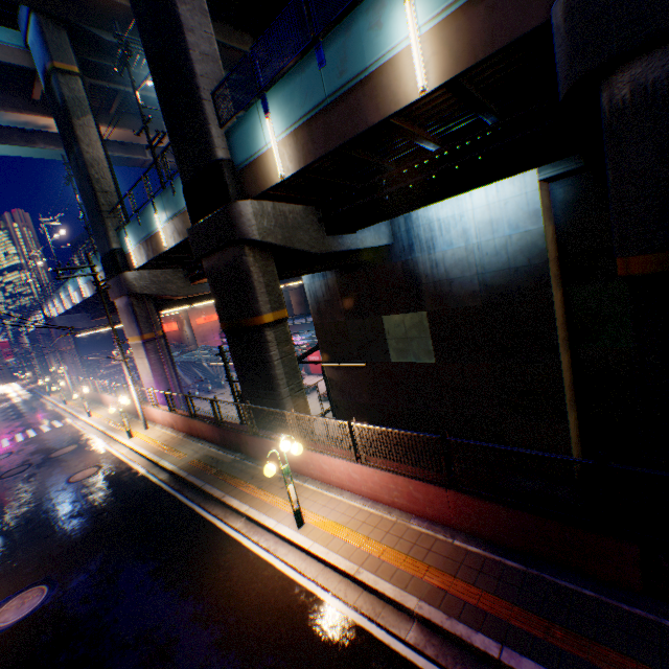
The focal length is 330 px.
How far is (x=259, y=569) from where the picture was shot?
25.2 feet

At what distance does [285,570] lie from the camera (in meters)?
7.50

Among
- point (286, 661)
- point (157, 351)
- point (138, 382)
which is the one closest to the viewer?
point (286, 661)

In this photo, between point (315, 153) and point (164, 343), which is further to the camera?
point (164, 343)

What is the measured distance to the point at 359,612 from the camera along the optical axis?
620 cm

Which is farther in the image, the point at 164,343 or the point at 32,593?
the point at 164,343

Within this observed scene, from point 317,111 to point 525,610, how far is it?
11992 mm

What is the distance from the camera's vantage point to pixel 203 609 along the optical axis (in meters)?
6.98

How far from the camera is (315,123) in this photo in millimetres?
9578

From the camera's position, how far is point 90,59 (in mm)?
21953

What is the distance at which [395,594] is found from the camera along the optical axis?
6145 mm

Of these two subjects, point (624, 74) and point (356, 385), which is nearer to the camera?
point (624, 74)

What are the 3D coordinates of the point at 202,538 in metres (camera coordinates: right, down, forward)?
(-3.62, 5.60, 9.16)

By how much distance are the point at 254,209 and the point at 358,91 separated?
5375 millimetres

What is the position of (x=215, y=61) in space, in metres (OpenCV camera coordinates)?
(-4.30, -9.91, 12.12)

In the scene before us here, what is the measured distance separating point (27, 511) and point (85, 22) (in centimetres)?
2710

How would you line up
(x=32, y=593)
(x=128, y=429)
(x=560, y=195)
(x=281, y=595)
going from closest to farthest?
(x=281, y=595) → (x=32, y=593) → (x=560, y=195) → (x=128, y=429)

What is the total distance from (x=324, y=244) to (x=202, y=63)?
24.8 feet

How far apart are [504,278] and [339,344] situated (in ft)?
38.3

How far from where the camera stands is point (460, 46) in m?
6.79

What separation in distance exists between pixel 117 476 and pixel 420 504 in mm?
13264

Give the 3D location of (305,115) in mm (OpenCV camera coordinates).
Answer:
(-834, -6353, 9703)

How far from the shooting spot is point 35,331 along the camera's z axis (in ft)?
227
